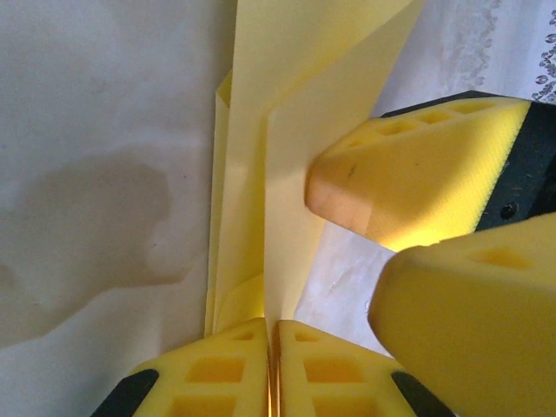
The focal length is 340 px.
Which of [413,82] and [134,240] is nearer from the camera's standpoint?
[134,240]

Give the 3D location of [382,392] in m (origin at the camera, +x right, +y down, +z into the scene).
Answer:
(0.019, 0.031, 0.057)

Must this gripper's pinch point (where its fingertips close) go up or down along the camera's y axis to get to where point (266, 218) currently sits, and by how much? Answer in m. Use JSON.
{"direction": "up", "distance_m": 0.032}

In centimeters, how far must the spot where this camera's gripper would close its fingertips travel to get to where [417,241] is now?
4.8

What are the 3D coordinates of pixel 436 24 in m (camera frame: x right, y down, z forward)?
(0.089, -0.101, 0.184)

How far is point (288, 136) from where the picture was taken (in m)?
0.088

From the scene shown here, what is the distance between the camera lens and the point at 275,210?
0.091 m

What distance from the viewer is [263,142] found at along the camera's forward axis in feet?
0.270

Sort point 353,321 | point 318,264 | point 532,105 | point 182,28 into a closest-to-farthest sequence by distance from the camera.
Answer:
point 182,28, point 532,105, point 318,264, point 353,321

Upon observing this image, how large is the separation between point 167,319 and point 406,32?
0.138 metres

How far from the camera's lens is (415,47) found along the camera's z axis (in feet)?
0.538

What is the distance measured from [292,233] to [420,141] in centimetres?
4.3

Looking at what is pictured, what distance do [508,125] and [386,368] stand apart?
0.070 m

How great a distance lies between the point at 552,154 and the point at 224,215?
9.5 centimetres

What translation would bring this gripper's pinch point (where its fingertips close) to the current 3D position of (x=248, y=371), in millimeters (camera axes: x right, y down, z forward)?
(-5, -4, -29)

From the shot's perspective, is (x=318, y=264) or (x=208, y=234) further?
(x=318, y=264)

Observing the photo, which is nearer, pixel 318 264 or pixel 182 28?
pixel 182 28

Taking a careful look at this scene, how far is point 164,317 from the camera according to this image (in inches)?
2.85

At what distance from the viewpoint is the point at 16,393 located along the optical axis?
0.170ft

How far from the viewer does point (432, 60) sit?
189 mm

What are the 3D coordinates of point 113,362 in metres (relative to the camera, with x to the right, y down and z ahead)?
(-0.030, 0.029, 0.065)

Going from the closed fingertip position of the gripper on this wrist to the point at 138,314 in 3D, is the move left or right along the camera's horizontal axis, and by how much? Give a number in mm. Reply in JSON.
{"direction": "left", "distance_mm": 27}

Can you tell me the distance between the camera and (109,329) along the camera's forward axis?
0.062m

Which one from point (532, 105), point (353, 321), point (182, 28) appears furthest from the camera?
point (353, 321)

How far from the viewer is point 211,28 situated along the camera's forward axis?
0.221ft

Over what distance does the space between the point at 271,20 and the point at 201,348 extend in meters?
0.074

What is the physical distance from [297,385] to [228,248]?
3.4cm
